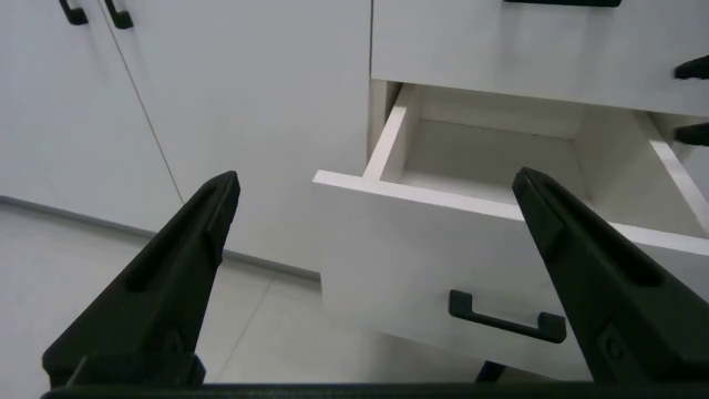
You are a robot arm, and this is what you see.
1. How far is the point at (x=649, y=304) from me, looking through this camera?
Roughly 0.075m.
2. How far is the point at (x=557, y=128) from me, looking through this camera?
Roughly 0.608m.
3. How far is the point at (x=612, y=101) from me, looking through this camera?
Roughly 0.394m.
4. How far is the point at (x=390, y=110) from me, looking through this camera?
Roughly 0.496m.
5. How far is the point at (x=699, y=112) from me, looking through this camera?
Roughly 0.378m.
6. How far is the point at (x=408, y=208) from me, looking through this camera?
Roughly 0.276m.
